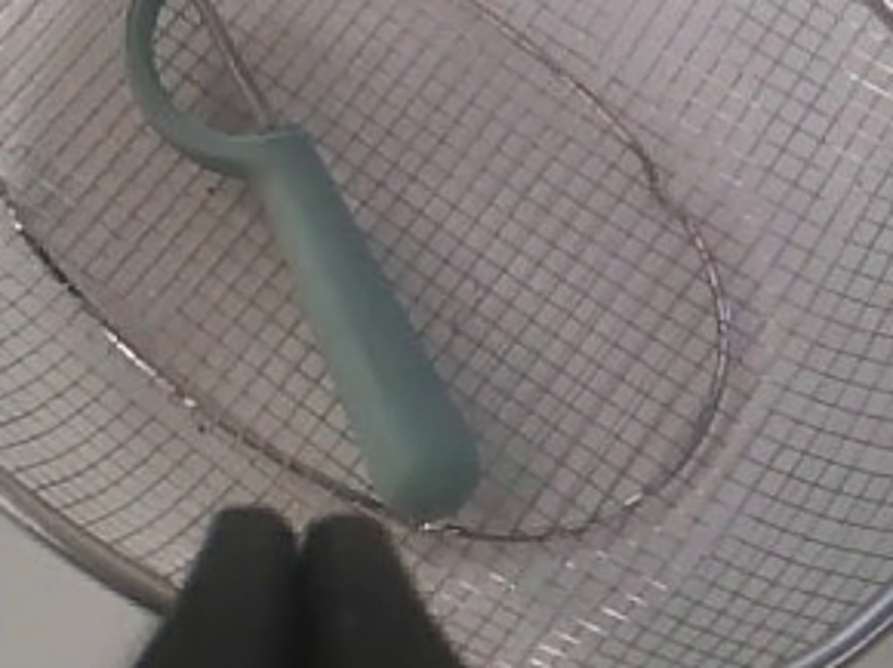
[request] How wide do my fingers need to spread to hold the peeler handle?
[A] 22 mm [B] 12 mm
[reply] [A] 22 mm
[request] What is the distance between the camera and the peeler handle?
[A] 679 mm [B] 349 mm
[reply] [B] 349 mm
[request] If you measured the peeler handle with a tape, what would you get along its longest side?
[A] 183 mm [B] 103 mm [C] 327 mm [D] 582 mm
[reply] [B] 103 mm
